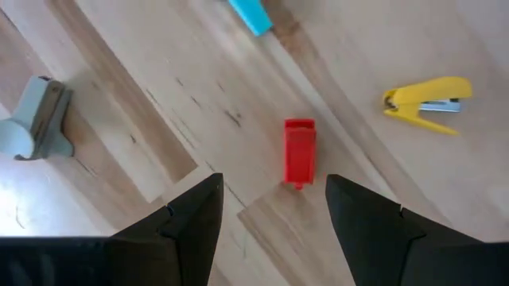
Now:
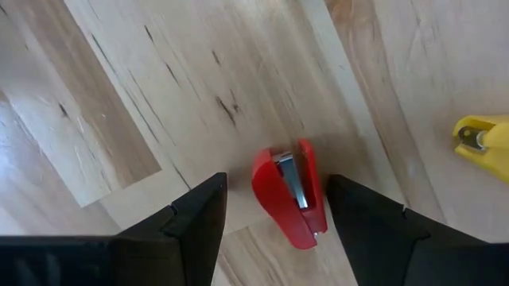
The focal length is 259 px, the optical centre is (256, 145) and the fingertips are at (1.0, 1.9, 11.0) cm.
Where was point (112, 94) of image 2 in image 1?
[162, 124]
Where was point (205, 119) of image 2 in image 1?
[221, 127]
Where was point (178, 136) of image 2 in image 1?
[206, 141]
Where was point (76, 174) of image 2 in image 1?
[144, 180]
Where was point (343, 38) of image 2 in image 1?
[296, 60]
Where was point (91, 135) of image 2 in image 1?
[151, 152]
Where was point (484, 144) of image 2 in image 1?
[395, 103]
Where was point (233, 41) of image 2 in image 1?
[230, 76]
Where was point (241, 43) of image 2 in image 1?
[235, 76]
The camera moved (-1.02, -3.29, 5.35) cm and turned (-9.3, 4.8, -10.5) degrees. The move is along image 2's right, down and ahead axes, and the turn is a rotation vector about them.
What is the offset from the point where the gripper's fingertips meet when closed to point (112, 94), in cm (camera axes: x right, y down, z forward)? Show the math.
Match in image 1: (162, 124)
Lens distortion: small
Corrected for the turn = (162, 124) rotated by (9.3, -4.8, 10.5) degrees = (143, 59)
Disparity in y = 59 − 94 = -35 px
Pixels from centre = 59 − 145 = -86 px
Depth = (focal length × move down − pixels from centre × move ahead) / disparity = (259 × (-3.29) − (-86) × 5.35) / (-35) = (-852.11 − (-460.1)) / (-35) = -392.01 / (-35) = 11.2 cm
Right of the camera = (x − centre x) × depth / focal length = (112 − 256) × 11.2 / 259 = -6.2 cm
Down from the camera = (y − centre y) × depth / focal length = (94 − 145) × 11.2 / 259 = -2.2 cm
Offset = (right, down, depth) − fingertips = (-6.2, -2.2, 11.2) − (1.0, 1.9, 11.0) = (-7.2, -4.1, 0.2) cm
Is that point where the fingertips would close? no
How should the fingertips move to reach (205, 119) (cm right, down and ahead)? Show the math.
Match in image 1: (221, 127)
Lens distortion: small
Corrected for the turn = (221, 127) rotated by (9.3, -4.8, 10.5) degrees = (205, 75)
Disparity in y = 75 − 119 = -44 px
Pixels from centre = 75 − 145 = -70 px
Depth = (focal length × move down − pixels from centre × move ahead) / disparity = (259 × (-3.29) − (-70) × 5.35) / (-44) = (-852.11 − (-374.5)) / (-44) = -477.61 / (-44) = 10.9 cm
Right of the camera = (x − centre x) × depth / focal length = (205 − 256) × 10.9 / 259 = -2.1 cm
Down from the camera = (y − centre y) × depth / focal length = (119 − 145) × 10.9 / 259 = -1.1 cm
Offset = (right, down, depth) − fingertips = (-2.1, -1.1, 10.9) − (1.0, 1.9, 11.0) = (-3.1, -3.0, -0.1) cm
Is that point where the fingertips would close? no
